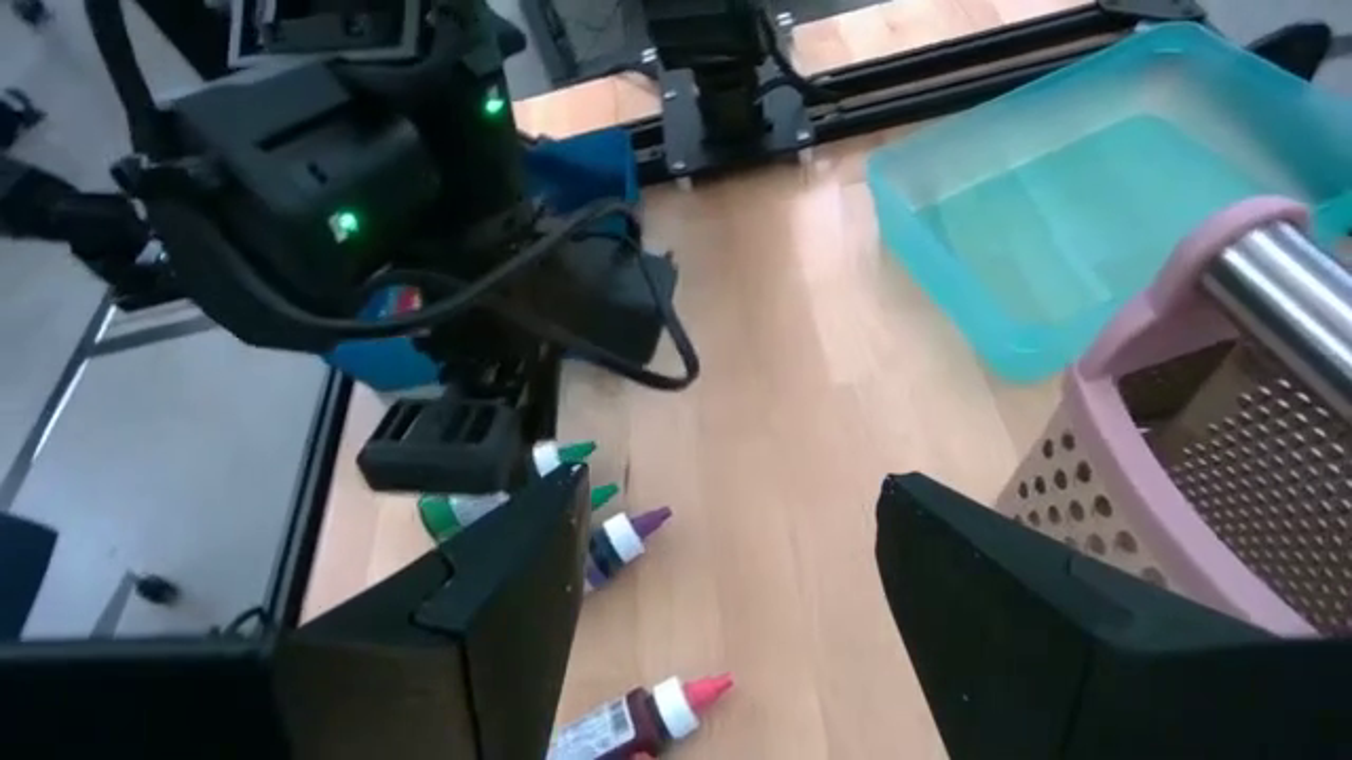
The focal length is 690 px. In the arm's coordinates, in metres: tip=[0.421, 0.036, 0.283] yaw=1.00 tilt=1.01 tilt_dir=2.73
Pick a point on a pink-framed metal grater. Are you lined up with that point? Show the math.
Pink-framed metal grater: pixel (1228, 509)
Spot straight below the gripper: (841, 753)
Gap right in the image: about 0.183 m
Gap up in the image: about 0.080 m
Image right, in the arm's axes = (cos(yaw), sin(yaw)) = (cos(1.00), sin(1.00)) = (0.540, 0.841)
Image up, in the arm's axes = (-sin(yaw), cos(yaw)) = (-0.841, 0.540)
Move = gap right * image right + gap up * image up = 0.183 * (0.540, 0.841) + 0.080 * (-0.841, 0.540) = (0.032, 0.197) m
Goal = tip + move = (0.421, 0.036) + (0.032, 0.197) = (0.453, 0.233) m
Distance to move = sqrt(0.032^2 + 0.197^2) = 0.200 m
Lined up (within 0.02 m)? 0.200 >= 0.02, so no
